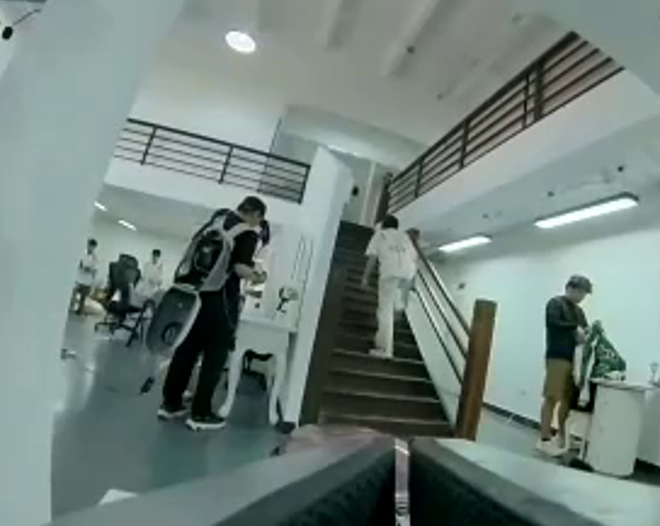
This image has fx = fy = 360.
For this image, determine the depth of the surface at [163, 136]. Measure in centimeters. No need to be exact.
654 centimeters
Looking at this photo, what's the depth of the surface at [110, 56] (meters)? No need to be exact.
0.73 meters
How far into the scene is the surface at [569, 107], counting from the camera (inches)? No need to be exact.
90 inches
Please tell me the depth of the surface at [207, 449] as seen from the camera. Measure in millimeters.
2082 millimeters
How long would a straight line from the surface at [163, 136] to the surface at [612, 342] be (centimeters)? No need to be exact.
757 centimeters
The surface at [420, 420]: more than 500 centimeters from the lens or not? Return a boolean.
false
